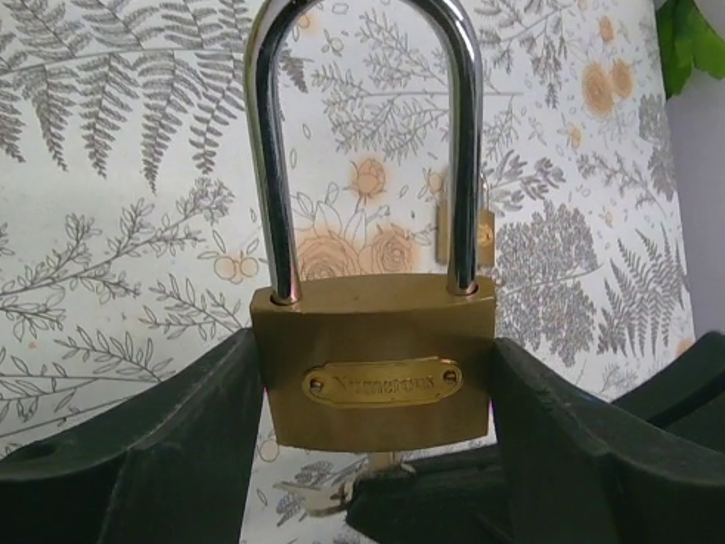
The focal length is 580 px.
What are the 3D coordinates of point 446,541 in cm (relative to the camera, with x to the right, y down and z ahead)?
(2.4, 7.7, 16.3)

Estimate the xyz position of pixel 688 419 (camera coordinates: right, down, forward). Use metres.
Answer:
(0.086, 0.039, 0.149)

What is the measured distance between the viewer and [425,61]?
31.2 cm

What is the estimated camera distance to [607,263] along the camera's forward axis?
1.338 ft

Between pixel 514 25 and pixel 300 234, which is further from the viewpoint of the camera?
pixel 514 25

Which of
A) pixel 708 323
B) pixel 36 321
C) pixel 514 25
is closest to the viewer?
pixel 36 321

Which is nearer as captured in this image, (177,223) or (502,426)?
(502,426)

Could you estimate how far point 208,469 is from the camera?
0.104 m

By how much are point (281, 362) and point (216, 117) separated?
13.6cm

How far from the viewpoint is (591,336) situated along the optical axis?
1.275ft

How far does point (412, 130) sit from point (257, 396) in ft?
0.649

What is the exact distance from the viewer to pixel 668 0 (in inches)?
18.97

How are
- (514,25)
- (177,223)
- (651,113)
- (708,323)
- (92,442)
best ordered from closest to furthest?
(92,442) < (177,223) < (514,25) < (651,113) < (708,323)

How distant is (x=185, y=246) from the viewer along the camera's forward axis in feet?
0.735

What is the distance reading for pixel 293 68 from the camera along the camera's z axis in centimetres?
26.0

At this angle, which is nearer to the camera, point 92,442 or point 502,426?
point 92,442

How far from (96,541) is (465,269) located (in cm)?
8.9

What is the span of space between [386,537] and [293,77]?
19.2 cm

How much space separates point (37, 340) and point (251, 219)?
9.1 centimetres

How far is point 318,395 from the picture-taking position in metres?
0.137

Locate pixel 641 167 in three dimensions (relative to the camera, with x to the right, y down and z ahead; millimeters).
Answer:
(221, -82, 450)

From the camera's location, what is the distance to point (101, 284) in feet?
0.673

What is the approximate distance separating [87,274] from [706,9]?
0.530m
